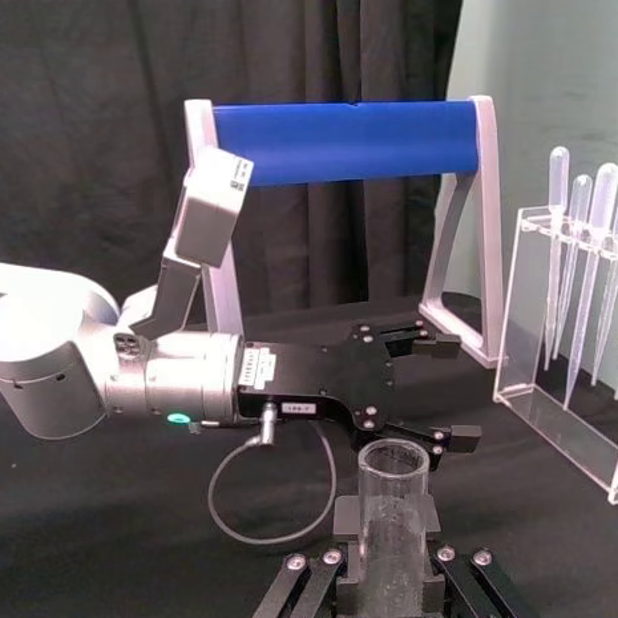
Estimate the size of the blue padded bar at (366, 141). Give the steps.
Physical span ~ 25.4 cm
Edges: (220, 146), (474, 138)
Span in pixels = sqrt((474 - 220)**2 + (146 - 138)**2) = 254 px
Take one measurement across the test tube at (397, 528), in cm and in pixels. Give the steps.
Physical span ~ 1.7 cm
Edges: (361, 528), (425, 528)
Span in pixels = 425 - 361 = 64 px
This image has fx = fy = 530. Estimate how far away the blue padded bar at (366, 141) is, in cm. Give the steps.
Depth = focal length * physical span / span in pixels = 530 * 25.4 / 254 = 53.0 cm
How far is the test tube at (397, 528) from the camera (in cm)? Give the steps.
Depth = focal length * physical span / span in pixels = 530 * 1.7 / 64 = 14.1 cm
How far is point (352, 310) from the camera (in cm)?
74.1
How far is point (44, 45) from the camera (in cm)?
100.6
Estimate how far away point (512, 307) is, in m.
0.49
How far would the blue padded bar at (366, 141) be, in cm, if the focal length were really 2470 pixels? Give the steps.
Depth = focal length * physical span / span in pixels = 2470 * 25.4 / 254 = 247.0 cm
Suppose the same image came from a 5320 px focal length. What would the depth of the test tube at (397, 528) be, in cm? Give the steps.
Depth = focal length * physical span / span in pixels = 5320 * 1.7 / 64 = 141.3 cm
